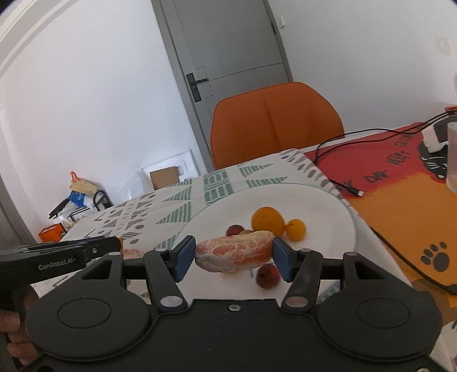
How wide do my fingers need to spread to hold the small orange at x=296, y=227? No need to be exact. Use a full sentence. The real width of the small orange at x=296, y=227 is roughly 24mm.
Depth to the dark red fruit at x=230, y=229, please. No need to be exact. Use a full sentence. Measured from the camera, the dark red fruit at x=230, y=229 is 264mm away.
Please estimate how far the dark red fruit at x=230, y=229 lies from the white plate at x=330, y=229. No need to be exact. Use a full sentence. In the real scene, the dark red fruit at x=230, y=229 and the white plate at x=330, y=229 are separated by 121mm, point to point.
